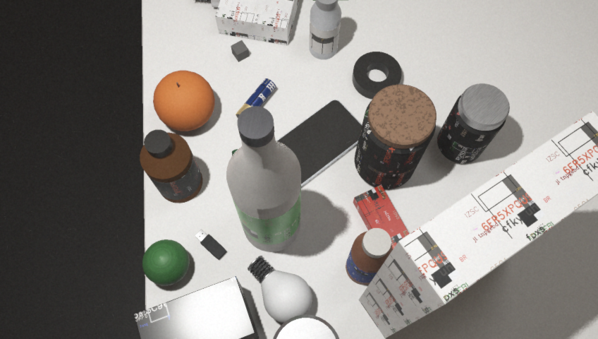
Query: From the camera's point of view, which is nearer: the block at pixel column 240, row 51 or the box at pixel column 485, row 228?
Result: the box
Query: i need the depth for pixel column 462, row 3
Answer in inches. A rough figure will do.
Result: around 34 in
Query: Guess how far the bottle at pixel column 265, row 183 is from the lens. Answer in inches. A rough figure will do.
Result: around 20 in
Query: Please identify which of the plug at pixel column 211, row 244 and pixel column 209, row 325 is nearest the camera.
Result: pixel column 209, row 325
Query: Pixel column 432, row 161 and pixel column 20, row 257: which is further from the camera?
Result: pixel column 20, row 257
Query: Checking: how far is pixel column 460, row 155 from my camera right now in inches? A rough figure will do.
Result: around 29 in
